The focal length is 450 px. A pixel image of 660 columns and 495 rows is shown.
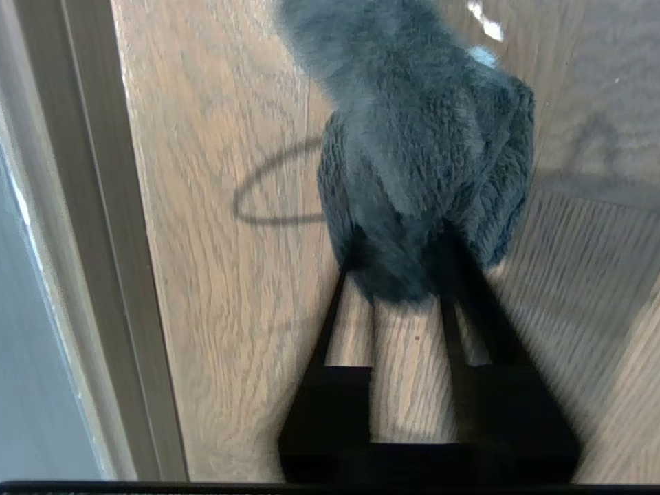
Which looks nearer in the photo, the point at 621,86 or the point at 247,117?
the point at 621,86

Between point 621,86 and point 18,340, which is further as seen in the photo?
point 18,340

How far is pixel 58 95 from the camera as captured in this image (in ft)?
0.78

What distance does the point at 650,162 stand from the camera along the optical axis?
205 mm

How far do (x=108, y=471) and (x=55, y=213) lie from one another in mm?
234

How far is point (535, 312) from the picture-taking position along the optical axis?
0.870ft

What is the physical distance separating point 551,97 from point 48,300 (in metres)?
0.30

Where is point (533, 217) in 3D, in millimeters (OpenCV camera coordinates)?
(111, -16, 237)

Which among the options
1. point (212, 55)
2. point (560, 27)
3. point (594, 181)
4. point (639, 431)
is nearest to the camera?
point (560, 27)

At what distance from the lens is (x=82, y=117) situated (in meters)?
0.25

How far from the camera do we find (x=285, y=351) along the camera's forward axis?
1.142 ft

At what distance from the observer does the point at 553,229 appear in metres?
0.24

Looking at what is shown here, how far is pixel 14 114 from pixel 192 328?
19.3 centimetres

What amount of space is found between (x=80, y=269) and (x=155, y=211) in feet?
0.20

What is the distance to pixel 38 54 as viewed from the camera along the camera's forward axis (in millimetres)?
224

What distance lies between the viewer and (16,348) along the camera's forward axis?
0.879ft

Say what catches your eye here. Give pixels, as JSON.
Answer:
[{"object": "cloth", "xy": [421, 159]}]

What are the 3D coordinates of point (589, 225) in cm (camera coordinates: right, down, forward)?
(13.8, -1.2, 22.9)
